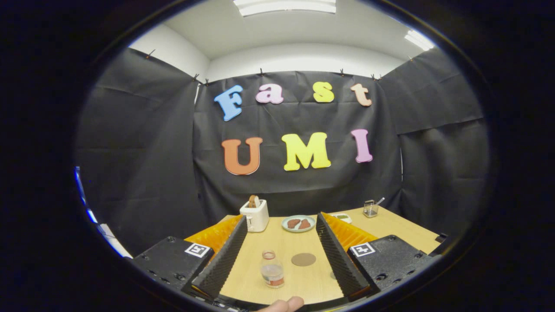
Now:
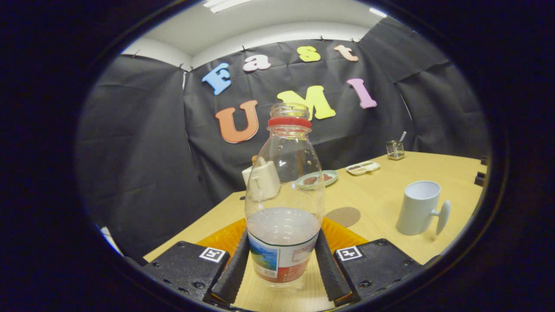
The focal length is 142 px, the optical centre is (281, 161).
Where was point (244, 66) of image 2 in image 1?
[257, 96]
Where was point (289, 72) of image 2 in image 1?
[299, 111]
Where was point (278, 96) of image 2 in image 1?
[282, 138]
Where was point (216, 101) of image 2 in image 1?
[224, 127]
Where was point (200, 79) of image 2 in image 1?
[213, 98]
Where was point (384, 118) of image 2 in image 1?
[375, 172]
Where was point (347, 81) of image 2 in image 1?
[352, 132]
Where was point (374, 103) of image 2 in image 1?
[370, 158]
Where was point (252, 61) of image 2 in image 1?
[266, 90]
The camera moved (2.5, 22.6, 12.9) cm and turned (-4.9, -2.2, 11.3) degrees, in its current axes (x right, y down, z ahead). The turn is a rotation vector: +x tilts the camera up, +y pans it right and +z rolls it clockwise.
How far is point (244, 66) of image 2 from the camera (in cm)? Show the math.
In image 1: (257, 96)
Lens distortion: too large to triangulate
Depth ≈ 90.2 cm
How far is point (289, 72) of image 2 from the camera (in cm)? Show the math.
In image 1: (299, 111)
Lens distortion: too large to triangulate
Depth ≈ 87.9 cm
